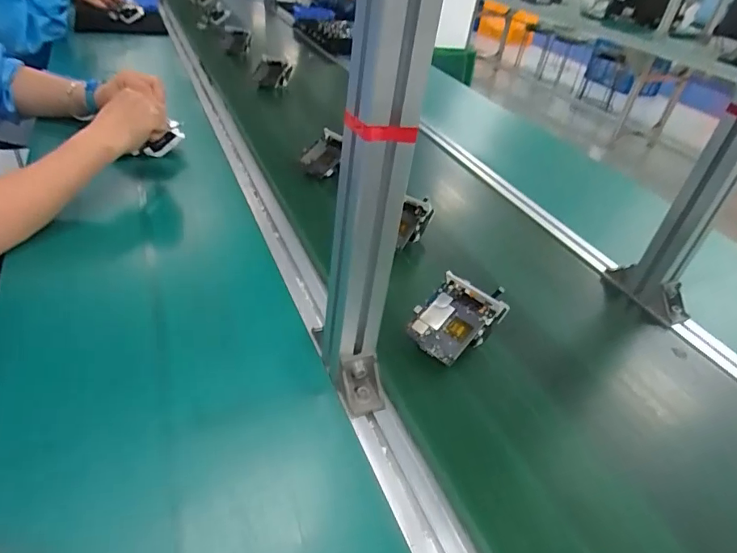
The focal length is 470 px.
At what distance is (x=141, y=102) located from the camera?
0.672m

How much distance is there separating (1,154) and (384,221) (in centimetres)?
156.6

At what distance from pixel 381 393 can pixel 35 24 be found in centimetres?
151.3

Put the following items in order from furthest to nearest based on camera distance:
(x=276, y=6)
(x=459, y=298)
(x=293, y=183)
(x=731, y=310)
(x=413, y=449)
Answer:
1. (x=731, y=310)
2. (x=276, y=6)
3. (x=293, y=183)
4. (x=459, y=298)
5. (x=413, y=449)

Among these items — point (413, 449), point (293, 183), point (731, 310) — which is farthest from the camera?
point (731, 310)

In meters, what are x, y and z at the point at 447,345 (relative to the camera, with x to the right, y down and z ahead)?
(0.084, 0.074, 0.505)

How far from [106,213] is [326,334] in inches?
16.32

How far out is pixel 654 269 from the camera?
0.621 m

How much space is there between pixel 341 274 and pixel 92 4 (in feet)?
5.560

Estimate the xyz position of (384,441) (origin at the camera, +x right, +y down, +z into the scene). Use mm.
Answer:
(14, 152, 436)

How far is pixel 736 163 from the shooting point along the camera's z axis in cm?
52.0

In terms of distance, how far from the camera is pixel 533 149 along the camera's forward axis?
145.9 cm

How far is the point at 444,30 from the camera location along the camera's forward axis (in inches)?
84.72

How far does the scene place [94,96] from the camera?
2.744 feet

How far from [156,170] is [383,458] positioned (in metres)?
0.604

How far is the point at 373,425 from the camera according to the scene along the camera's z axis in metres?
0.443

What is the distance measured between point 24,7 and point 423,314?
4.797 ft

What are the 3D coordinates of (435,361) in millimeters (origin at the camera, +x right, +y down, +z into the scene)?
(71, 91, 508)

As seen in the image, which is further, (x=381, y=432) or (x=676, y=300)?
(x=676, y=300)

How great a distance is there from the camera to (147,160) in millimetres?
786

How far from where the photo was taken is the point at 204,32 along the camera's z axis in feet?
5.728

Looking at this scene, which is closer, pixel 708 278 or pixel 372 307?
pixel 372 307

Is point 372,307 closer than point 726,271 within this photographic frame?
Yes
